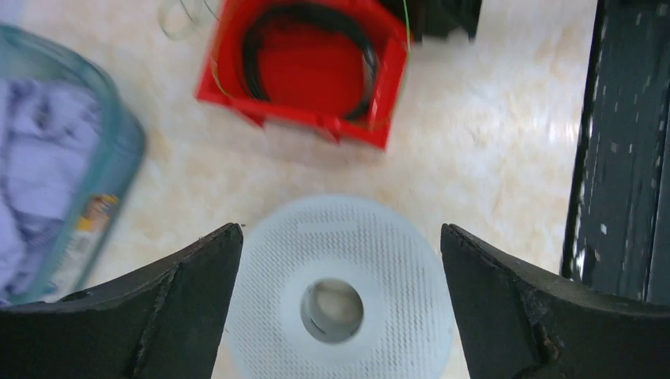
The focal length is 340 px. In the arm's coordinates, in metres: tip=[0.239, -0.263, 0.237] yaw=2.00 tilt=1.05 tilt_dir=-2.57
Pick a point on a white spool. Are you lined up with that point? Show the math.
White spool: pixel (331, 238)
Spot straight below the gripper: (382, 240)
Gap right in the picture ≈ -0.042 m
Gap up in the picture ≈ 0.002 m
Picture right, in the arm's axes = (cos(yaw), sin(yaw)) = (cos(2.00), sin(2.00)) = (-0.416, 0.909)
Picture up, in the arm's axes = (-sin(yaw), cos(yaw)) = (-0.909, -0.416)
Move = gap right × picture right + gap up × picture up = -0.042 × (-0.416, 0.909) + 0.002 × (-0.909, -0.416) = (0.016, -0.039) m
Goal = tip + move = (0.239, -0.263) + (0.016, -0.039) = (0.255, -0.302) m
Length of the move = √(0.016² + (-0.039)²) = 0.042 m
Lined up (within 0.02 m)? 0.042 ≥ 0.02, so no
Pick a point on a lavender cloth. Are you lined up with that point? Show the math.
Lavender cloth: pixel (50, 112)
Spot straight below the gripper: (382, 240)
Gap right in the picture ≈ -0.367 m
Gap up in the picture ≈ 0.144 m
Picture right, in the arm's axes = (cos(yaw), sin(yaw)) = (cos(2.00), sin(2.00)) = (-0.416, 0.909)
Picture up, in the arm's axes = (-sin(yaw), cos(yaw)) = (-0.909, -0.416)
Move = gap right × picture right + gap up × picture up = -0.367 × (-0.416, 0.909) + 0.144 × (-0.909, -0.416) = (0.022, -0.394) m
Goal = tip + move = (0.239, -0.263) + (0.022, -0.394) = (0.261, -0.657) m
Length of the move = √(0.022² + (-0.394)²) = 0.395 m
Lined up (within 0.02 m)? 0.395 ≥ 0.02, so no
